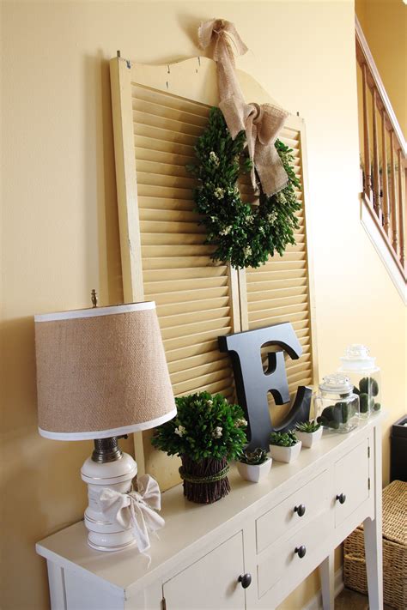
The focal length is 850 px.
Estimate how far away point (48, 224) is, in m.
1.90
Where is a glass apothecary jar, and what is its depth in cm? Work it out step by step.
Pixel: (362, 377)
Edge pixels: (353, 344), (373, 412)
Apparent size = √((373 - 353)² + (412 - 344)²) = 71 px
Physical size ≈ 22.3 cm
Distance = focal length × physical size / apparent size = 850 × 22.3 / 71 = 267.0 cm
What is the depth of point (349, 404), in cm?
248.8
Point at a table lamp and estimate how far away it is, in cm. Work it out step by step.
Pixel: (106, 407)
Edge pixels: (94, 291), (122, 546)
Apparent size = √((122 - 94)² + (546 - 291)²) = 257 px
Physical size ≈ 53.0 cm
Distance = focal length × physical size / apparent size = 850 × 53.0 / 257 = 175.3 cm
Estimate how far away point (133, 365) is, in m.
1.75
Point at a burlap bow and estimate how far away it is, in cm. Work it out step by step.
Pixel: (243, 111)
Edge pixels: (210, 21), (277, 190)
Apparent size = √((277 - 210)² + (190 - 21)²) = 182 px
Physical size ≈ 49.2 cm
Distance = focal length × physical size / apparent size = 850 × 49.2 / 182 = 229.8 cm
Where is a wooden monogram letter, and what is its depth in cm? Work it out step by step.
Pixel: (265, 380)
Edge pixels: (258, 329), (268, 447)
Apparent size = √((268 - 258)² + (447 - 329)²) = 118 px
Physical size ≈ 32.8 cm
Distance = focal length × physical size / apparent size = 850 × 32.8 / 118 = 236.3 cm
